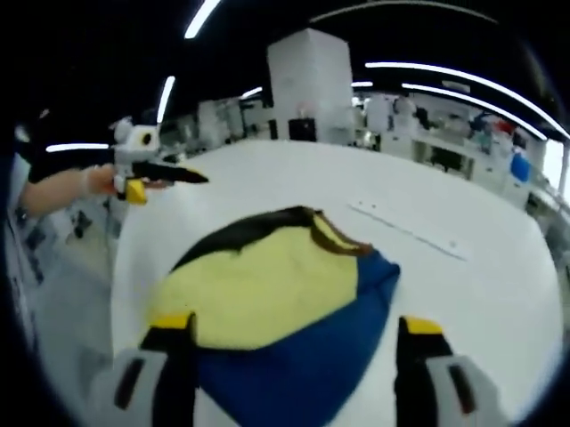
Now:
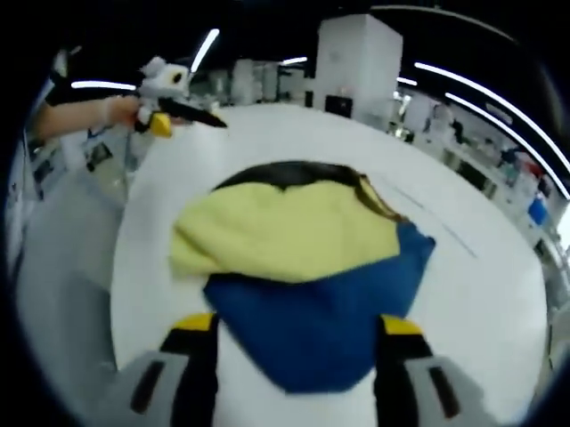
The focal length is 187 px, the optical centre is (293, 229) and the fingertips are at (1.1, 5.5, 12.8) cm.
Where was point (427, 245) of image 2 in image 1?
[390, 277]
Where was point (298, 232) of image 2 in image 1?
[252, 296]
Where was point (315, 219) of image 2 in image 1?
[269, 277]
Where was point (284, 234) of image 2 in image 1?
[238, 302]
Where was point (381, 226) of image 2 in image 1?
[340, 265]
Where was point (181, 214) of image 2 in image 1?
[154, 292]
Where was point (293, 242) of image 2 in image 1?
[247, 308]
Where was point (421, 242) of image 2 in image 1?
[383, 275]
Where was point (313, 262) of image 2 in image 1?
[269, 326]
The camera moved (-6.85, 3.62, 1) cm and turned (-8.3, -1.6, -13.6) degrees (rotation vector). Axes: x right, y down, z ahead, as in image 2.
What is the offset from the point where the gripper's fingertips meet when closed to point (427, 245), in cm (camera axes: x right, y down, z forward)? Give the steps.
In image 1: (390, 277)
Lens distortion: too large to triangulate
Estimated depth: about 20.9 cm
Right of the camera: about 18.5 cm
Down from the camera: about 2.2 cm
Offset = (right, down, depth) - fingertips = (18.5, 2.2, 20.9) - (1.1, 5.5, 12.8) = (17.4, -3.3, 8.1) cm
Between the fingers? no
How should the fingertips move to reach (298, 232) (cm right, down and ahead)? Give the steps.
In image 1: (252, 296)
Lens distortion: too large to triangulate
Estimated depth: about 23.3 cm
Right of the camera = (x - centre x) * depth / focal length = (298 - 293) * 23.3 / 187 = 0.6 cm
Down from the camera = (y - centre y) * depth / focal length = (232 - 229) * 23.3 / 187 = 0.4 cm
Offset = (right, down, depth) - fingertips = (0.6, 0.4, 23.3) - (1.1, 5.5, 12.8) = (-0.5, -5.1, 10.5) cm
Between the fingers? no
